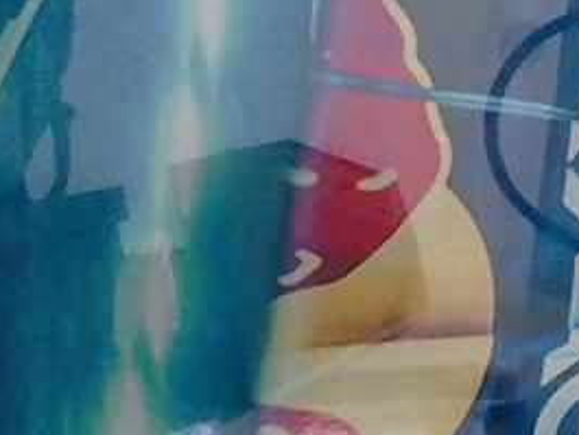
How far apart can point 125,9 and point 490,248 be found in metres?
0.060

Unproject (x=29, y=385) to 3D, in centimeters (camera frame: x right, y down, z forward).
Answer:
(-2.9, 1.9, 9.9)

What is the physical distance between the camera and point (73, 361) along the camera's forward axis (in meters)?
0.100

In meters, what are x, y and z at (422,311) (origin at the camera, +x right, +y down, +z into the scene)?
(0.018, 0.012, 0.117)

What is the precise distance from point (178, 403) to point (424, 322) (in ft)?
0.114

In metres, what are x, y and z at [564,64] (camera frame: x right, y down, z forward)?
(0.038, -0.021, 0.118)

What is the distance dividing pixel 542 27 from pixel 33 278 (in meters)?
0.073

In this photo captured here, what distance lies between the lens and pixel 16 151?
92 mm

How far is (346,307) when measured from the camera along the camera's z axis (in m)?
0.112

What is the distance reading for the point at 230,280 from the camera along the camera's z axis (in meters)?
0.105

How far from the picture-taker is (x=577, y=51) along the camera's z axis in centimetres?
11.8

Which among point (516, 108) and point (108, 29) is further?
point (516, 108)

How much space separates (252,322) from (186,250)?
13 millimetres

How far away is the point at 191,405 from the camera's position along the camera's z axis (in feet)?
0.352

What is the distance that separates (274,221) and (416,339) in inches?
1.10

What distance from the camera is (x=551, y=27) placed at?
0.378ft

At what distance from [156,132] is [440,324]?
0.048m

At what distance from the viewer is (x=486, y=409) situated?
126 mm

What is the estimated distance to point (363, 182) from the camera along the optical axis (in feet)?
0.358

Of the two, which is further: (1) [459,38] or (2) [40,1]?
(1) [459,38]
